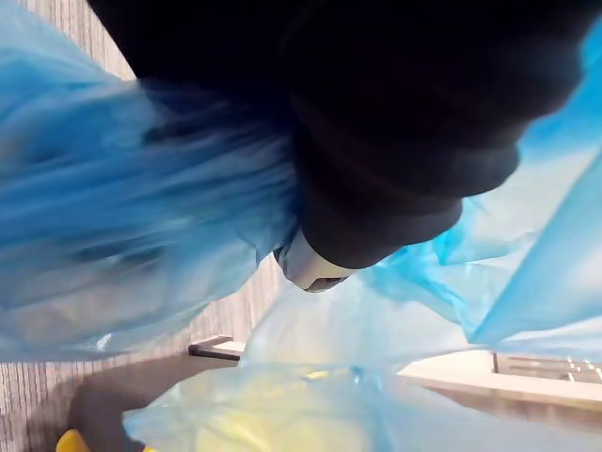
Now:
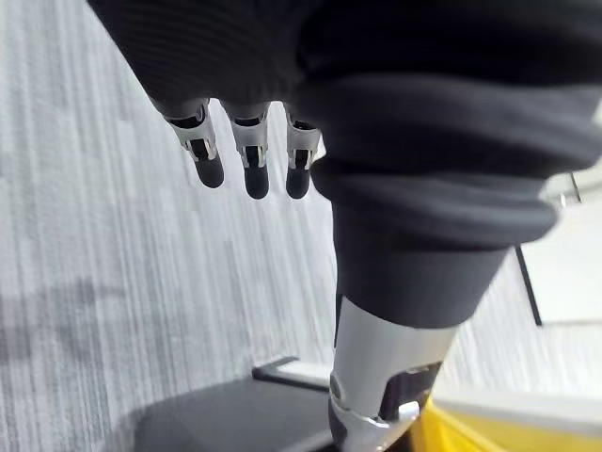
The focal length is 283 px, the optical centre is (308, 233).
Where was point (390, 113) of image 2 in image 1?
on the gripper
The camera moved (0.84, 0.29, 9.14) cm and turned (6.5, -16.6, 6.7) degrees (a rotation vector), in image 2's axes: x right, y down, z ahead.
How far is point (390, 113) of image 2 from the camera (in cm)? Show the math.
Same point in image 1: it moves with the camera, so can't triangulate
Estimated depth ≈ 4.7 cm
